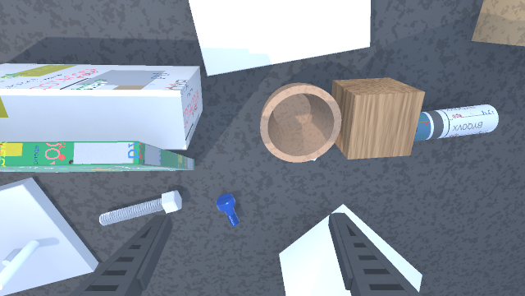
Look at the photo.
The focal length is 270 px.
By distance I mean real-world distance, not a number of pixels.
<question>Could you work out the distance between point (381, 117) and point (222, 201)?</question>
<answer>roughly 13.3 cm</answer>
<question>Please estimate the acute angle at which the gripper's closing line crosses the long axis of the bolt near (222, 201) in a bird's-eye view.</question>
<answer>roughly 75 deg</answer>
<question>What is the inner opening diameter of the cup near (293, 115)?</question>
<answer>roughly 4.1 cm</answer>
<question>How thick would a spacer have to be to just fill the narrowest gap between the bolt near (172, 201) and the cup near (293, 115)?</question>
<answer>roughly 8.9 cm</answer>
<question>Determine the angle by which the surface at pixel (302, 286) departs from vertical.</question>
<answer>roughly 0 deg</answer>
